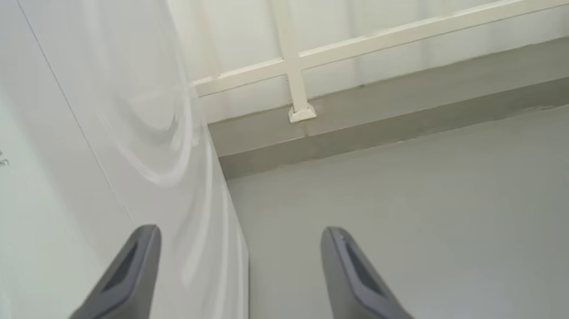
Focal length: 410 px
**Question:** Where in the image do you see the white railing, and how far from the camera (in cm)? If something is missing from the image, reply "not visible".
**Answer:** (445,19), 94.9 cm

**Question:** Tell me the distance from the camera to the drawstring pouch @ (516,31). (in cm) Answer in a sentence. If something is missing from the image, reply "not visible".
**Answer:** not visible

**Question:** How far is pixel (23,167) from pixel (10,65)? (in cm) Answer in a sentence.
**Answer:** A string stretched from pixel (23,167) to pixel (10,65) would measure 5.1 cm.

